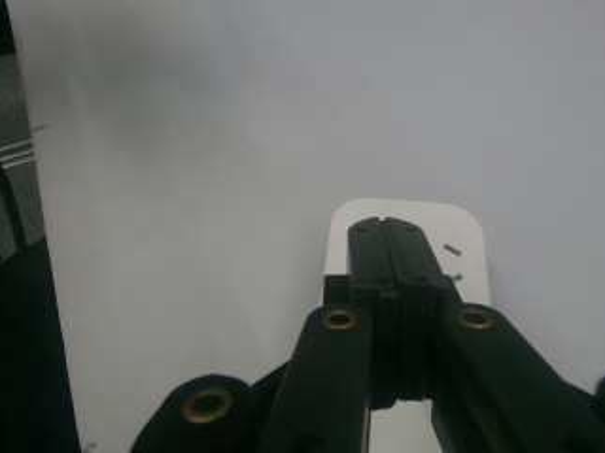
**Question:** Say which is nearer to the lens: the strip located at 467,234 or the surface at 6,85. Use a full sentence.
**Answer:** Out of the strip located at 467,234 and the surface at 6,85, closest to the camera is the strip located at 467,234.

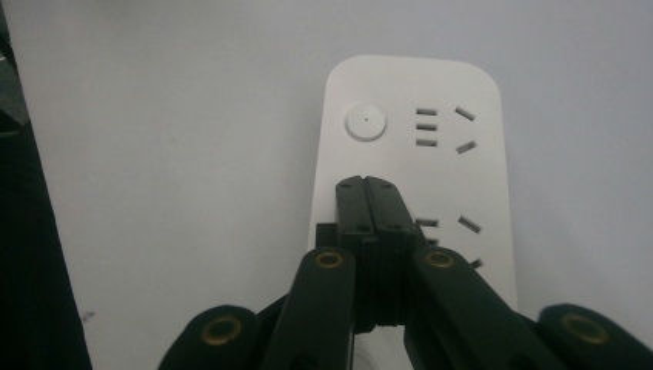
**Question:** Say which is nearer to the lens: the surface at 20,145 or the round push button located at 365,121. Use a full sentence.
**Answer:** Out of the surface at 20,145 and the round push button located at 365,121, closest to the camera is the round push button located at 365,121.

